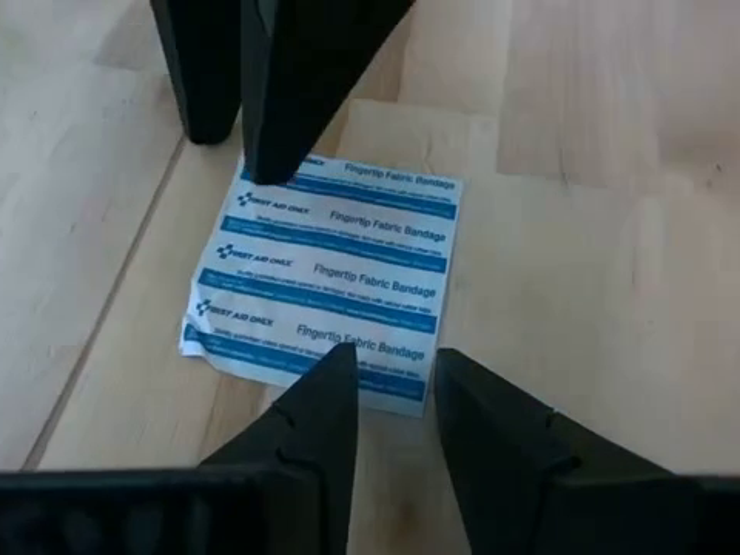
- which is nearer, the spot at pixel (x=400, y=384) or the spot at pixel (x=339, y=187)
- The spot at pixel (x=400, y=384).
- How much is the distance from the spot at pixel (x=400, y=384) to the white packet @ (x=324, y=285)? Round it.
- 3 cm.
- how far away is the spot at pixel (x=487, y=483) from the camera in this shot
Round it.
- 8 cm.
